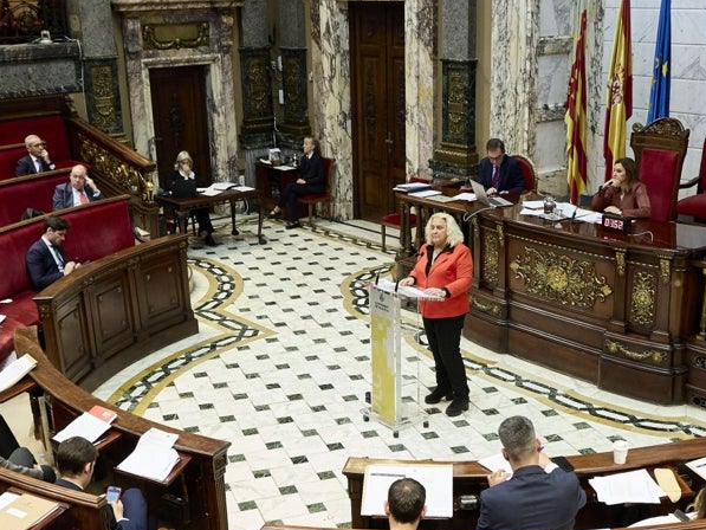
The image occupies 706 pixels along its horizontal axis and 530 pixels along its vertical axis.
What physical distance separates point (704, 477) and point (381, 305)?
2801mm

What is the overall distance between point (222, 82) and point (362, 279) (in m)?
4.23

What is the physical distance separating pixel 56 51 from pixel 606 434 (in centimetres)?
788

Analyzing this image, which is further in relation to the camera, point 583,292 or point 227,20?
point 227,20

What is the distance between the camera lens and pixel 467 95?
10467 millimetres

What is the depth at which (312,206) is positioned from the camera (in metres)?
12.8

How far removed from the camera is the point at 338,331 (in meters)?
8.77

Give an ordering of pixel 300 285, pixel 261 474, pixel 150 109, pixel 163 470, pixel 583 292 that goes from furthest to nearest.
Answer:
pixel 150 109, pixel 300 285, pixel 583 292, pixel 261 474, pixel 163 470

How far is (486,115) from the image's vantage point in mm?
10384

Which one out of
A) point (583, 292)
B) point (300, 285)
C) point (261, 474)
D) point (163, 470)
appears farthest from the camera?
point (300, 285)

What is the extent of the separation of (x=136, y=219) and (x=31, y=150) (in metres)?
1.31

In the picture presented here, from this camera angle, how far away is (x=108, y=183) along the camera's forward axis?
36.1ft

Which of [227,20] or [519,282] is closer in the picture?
[519,282]

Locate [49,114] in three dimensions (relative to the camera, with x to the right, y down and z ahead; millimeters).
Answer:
(-3614, -1781, 11468)

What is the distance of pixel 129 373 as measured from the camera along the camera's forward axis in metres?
7.90

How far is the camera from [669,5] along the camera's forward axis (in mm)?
9454

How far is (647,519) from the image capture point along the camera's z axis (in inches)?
158

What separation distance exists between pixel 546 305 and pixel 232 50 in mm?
6873

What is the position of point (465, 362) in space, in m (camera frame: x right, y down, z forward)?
(0.94, 0.82, 8.03)

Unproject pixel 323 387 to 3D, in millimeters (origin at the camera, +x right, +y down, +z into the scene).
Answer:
(-236, 976, 7562)

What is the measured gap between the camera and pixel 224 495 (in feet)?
15.5

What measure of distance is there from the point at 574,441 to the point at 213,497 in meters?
2.87

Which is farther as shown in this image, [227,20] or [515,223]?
[227,20]
